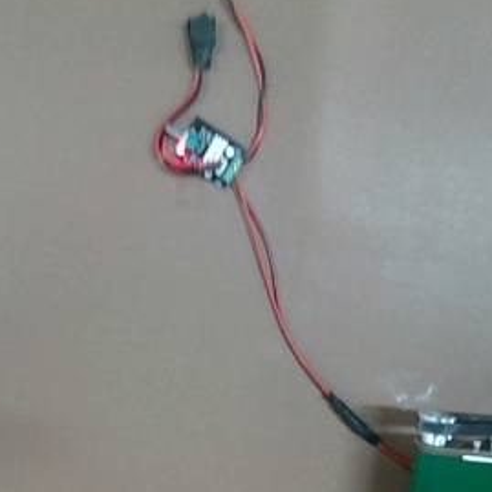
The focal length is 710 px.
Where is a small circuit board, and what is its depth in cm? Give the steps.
Position in the image: (205, 147)
Endpoints: (181, 134), (238, 170)
Span in pixels = sqrt((238 - 181)^2 + (170 - 134)^2) = 67 px
Real span: about 5.2 cm
Depth = focal length * real span / span in pixels = 710 * 5.2 / 67 = 55.1 cm
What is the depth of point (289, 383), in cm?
58.4
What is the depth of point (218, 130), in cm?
55.1
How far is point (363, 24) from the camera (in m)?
0.543
